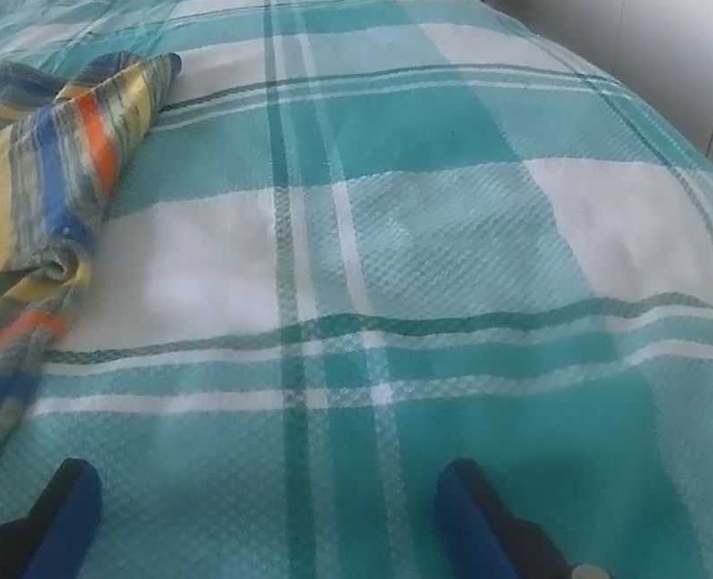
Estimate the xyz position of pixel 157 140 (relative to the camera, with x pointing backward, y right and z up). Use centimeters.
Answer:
(-23.0, -8.8, 6.9)

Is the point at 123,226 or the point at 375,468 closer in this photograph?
the point at 375,468

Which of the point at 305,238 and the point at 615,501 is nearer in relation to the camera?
the point at 615,501

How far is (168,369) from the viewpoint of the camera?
0.135 m

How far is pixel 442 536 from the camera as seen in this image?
99 mm

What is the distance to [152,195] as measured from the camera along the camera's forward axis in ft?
0.651

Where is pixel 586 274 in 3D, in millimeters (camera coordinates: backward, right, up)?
(-161, 72, 5)

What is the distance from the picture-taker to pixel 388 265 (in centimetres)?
16.4

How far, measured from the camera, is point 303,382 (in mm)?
132

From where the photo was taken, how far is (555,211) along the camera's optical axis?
0.183 metres

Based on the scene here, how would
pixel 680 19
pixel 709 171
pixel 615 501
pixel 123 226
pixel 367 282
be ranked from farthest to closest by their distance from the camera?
pixel 680 19
pixel 709 171
pixel 123 226
pixel 367 282
pixel 615 501

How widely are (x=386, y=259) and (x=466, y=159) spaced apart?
0.217 ft

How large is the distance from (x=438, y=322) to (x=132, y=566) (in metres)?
0.097

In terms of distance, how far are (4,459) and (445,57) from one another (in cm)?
27.5

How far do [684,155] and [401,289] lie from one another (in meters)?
0.173

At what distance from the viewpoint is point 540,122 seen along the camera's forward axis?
8.92 inches

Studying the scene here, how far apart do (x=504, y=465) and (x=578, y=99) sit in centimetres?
20.3

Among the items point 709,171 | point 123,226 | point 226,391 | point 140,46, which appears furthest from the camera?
point 140,46

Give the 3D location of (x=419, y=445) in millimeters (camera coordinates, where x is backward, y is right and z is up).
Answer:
(-119, 15, -35)

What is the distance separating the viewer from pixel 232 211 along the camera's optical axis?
188 millimetres

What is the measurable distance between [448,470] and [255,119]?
18.6 cm

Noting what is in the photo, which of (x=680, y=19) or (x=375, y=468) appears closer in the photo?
(x=375, y=468)

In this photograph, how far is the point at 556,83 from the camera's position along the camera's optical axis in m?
0.262
